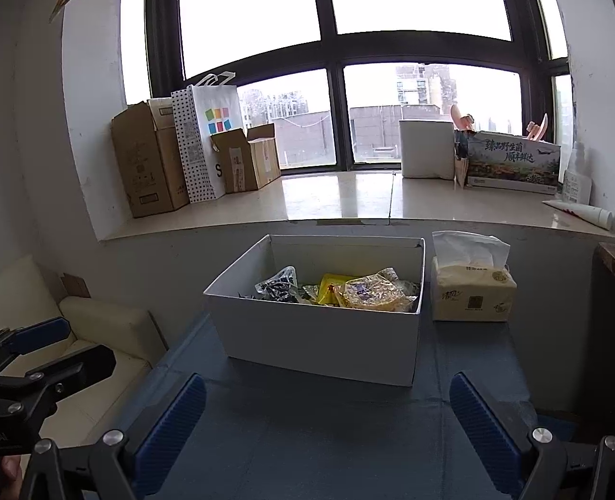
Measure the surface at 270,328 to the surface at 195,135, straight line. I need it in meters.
About 0.739 meters, straight-line.
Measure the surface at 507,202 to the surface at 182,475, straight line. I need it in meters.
About 0.805 meters, straight-line.
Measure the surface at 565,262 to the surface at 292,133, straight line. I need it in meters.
About 0.996 meters, straight-line.
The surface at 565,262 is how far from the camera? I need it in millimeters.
It's 431 millimeters away.
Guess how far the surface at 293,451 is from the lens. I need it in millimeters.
Estimated at 271 millimeters.
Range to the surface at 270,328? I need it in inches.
Around 14.3 inches.
